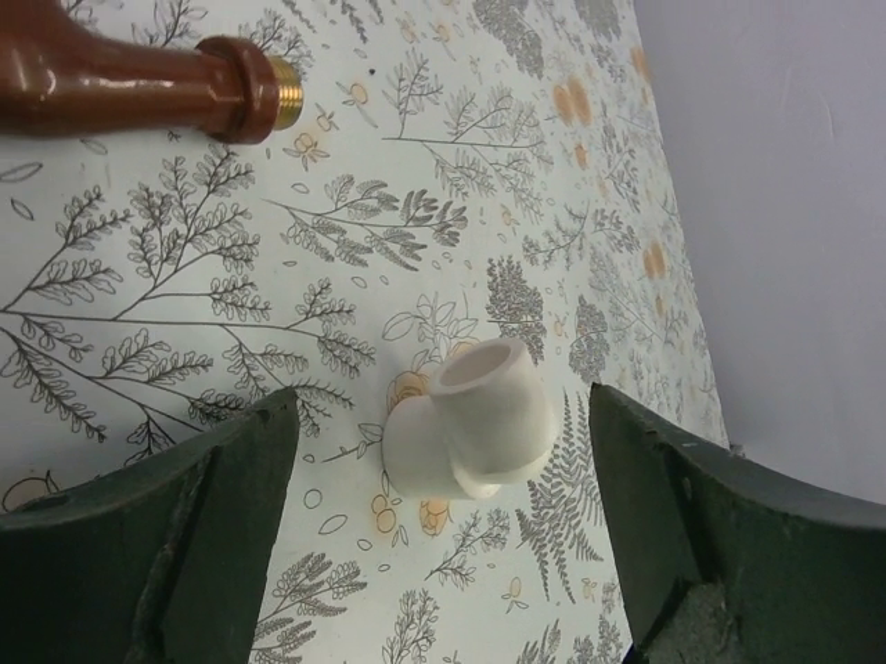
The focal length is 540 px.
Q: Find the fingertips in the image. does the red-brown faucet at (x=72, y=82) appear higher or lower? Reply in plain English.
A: In the image, the red-brown faucet at (x=72, y=82) appears higher than the fingertips.
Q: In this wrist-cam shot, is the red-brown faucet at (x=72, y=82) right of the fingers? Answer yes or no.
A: No
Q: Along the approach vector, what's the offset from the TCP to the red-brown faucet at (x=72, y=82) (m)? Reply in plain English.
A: Along the gripper's pointing direction, the red-brown faucet at (x=72, y=82) lies ahead of the fingertips by 0.026 meters.
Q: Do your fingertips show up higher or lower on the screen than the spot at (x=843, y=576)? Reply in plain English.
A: In the 2D image, the fingertips appear higher than the spot at (x=843, y=576).
